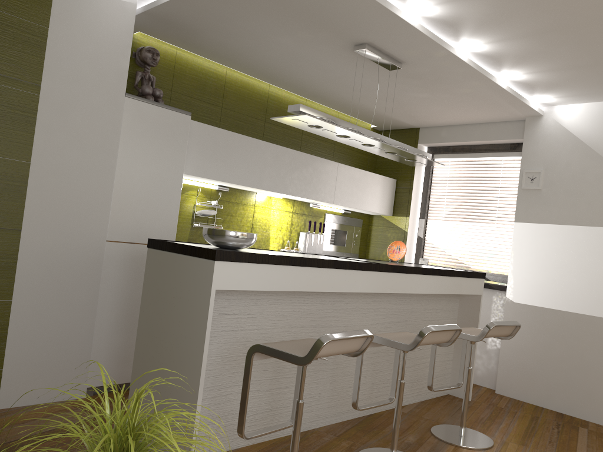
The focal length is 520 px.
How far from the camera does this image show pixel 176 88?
437 cm

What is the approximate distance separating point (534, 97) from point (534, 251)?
140 centimetres

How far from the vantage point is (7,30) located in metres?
3.03

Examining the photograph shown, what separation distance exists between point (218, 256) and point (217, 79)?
2585mm

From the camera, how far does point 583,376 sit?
4.47 meters

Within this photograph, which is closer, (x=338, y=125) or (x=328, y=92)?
(x=338, y=125)

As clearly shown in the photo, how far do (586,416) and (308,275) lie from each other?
3.06 m

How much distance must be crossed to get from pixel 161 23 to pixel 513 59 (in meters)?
2.61

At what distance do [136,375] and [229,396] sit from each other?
538 mm

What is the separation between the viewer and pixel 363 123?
6151 mm

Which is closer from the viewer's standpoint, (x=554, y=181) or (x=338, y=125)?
(x=338, y=125)

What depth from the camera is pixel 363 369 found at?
380 cm

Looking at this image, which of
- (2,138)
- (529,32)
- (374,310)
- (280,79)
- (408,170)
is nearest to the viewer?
(2,138)

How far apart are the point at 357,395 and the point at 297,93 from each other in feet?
10.5

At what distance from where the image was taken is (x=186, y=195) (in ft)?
14.8

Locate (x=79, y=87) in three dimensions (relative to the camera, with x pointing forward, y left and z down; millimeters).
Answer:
(3346, 1421, -889)

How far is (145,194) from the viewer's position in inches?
147

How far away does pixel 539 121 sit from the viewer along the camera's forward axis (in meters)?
4.95

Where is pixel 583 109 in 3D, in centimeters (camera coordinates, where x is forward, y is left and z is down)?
(469, -253, -104)

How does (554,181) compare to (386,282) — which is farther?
(554,181)

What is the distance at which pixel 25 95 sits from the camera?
3120mm

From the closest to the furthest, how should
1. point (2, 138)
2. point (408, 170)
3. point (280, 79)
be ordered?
point (2, 138), point (280, 79), point (408, 170)

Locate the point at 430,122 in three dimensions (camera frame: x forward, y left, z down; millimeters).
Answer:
(5674, -1404, -1129)
